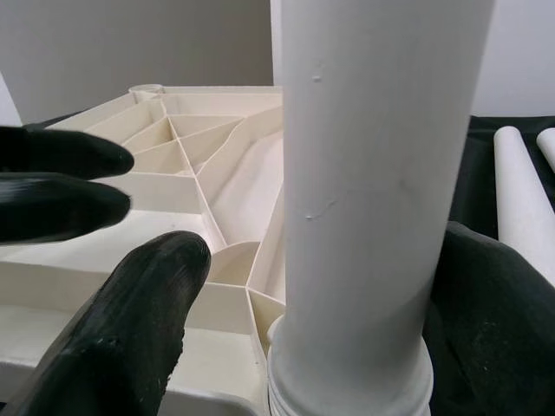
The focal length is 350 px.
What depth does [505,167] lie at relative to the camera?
274mm

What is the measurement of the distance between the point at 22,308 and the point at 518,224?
286 millimetres

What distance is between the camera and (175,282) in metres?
0.07

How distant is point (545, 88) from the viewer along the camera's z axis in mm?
428

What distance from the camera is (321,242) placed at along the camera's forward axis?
0.07 metres

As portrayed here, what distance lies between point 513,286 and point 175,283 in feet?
0.22

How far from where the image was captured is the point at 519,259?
2.72 inches

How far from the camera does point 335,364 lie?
7.8 centimetres

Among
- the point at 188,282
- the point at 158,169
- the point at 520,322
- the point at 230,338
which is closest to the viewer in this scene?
the point at 520,322

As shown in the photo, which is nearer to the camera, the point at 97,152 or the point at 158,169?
the point at 97,152

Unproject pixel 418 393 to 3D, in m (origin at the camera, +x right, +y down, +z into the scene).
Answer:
(0.034, 0.045, 0.083)

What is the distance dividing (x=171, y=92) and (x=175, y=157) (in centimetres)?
24.9

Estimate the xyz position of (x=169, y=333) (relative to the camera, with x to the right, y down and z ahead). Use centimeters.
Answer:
(-2.1, 2.6, 7.0)

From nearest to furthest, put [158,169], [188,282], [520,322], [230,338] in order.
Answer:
1. [520,322]
2. [188,282]
3. [230,338]
4. [158,169]

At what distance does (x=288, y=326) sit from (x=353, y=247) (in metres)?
0.03

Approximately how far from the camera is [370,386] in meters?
0.08

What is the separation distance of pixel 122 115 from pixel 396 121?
0.43 metres

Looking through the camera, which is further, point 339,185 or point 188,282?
point 188,282

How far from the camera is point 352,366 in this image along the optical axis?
0.252 feet

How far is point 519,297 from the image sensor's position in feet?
0.20

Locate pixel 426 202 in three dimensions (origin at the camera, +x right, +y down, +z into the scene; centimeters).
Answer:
(2.7, 0.0, 6.3)

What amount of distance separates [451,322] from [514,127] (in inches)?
15.16
